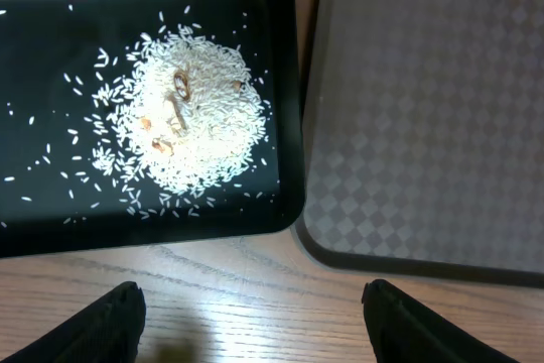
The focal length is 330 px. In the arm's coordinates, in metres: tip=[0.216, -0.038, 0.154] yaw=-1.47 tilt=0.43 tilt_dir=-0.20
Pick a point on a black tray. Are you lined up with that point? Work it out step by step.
Black tray: at (1, 56)
Going straight down, the gripper lands at: (222, 214)
Error right in the image ≈ -0.160 m
Error up in the image ≈ 0.117 m
Image right, in the arm's axes = (cos(yaw), sin(yaw)) = (cos(-1.47), sin(-1.47)) = (0.101, -0.995)
Image up, in the arm's axes = (-sin(yaw), cos(yaw)) = (0.995, 0.101)
Move = error right · image right + error up · image up = -0.160 · (0.101, -0.995) + 0.117 · (0.995, 0.101) = (0.100, 0.171) m
New position = tip + move = (0.216, -0.038) + (0.100, 0.171) = (0.316, 0.133) m
Distance to move = √(0.100² + 0.171²) = 0.198 m
Lined up (within 0.02 m)? 0.198 ≥ 0.02, so no
